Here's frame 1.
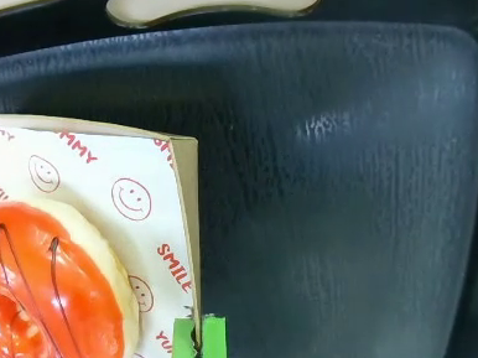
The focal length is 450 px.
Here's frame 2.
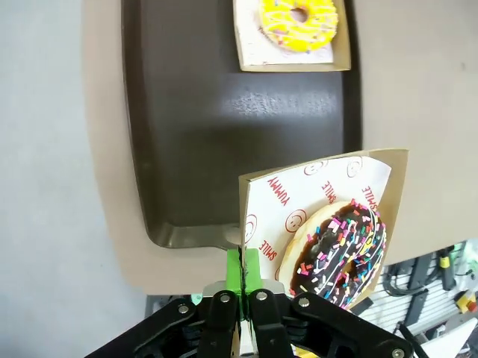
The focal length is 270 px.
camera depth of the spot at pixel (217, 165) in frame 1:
20.2 cm.
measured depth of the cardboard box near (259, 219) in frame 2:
15.1 cm.
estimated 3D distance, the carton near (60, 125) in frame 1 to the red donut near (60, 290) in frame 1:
5.8 cm.
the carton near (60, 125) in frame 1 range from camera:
14.6 cm.
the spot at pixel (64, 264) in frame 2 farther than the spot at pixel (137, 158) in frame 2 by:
96.8 cm.
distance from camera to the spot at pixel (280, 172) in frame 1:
20.3 cm.
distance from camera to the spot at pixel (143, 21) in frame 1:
17.9 cm.
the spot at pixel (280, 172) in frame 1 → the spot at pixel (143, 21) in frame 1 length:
8.9 cm.
